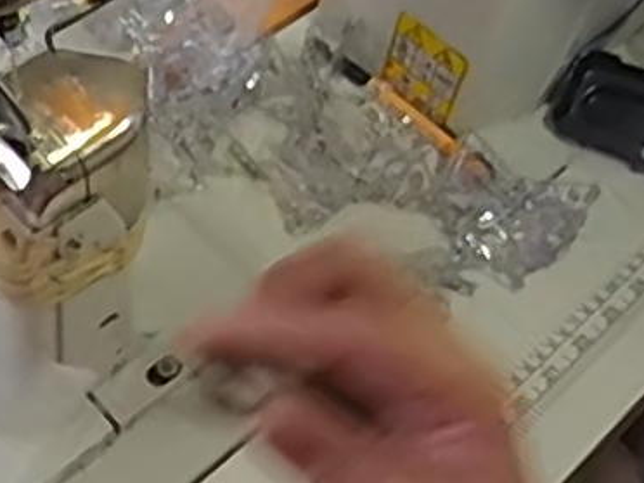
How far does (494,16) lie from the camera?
1.832 ft

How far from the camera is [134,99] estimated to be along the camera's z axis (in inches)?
14.12

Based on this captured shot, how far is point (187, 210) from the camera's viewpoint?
534mm

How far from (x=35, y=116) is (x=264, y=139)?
0.240m

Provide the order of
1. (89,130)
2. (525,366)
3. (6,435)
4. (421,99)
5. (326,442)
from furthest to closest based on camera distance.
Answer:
1. (421,99)
2. (525,366)
3. (6,435)
4. (89,130)
5. (326,442)

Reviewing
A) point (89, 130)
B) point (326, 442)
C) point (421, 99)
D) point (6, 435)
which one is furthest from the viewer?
point (421, 99)

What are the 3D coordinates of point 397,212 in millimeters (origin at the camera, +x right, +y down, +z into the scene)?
(40, -16, 558)

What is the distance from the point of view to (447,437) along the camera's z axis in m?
0.273

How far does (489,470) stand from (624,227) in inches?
12.69

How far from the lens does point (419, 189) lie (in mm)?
568

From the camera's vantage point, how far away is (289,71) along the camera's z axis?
59.0 centimetres

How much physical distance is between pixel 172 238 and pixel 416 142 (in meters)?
0.143

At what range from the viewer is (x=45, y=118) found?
13.44 inches

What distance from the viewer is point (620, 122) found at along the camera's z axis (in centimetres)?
60.5

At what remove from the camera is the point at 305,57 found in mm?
593

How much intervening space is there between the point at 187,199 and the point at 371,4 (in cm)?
15.4

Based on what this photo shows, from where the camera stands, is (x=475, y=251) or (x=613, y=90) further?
(x=613, y=90)

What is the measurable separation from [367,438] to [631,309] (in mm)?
306

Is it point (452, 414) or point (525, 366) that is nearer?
point (452, 414)

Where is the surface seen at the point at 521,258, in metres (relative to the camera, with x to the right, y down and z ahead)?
(0.103, 0.009, 0.541)

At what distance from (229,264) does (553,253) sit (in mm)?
168

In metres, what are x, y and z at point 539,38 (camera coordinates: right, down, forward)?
(0.120, -0.113, 0.580)
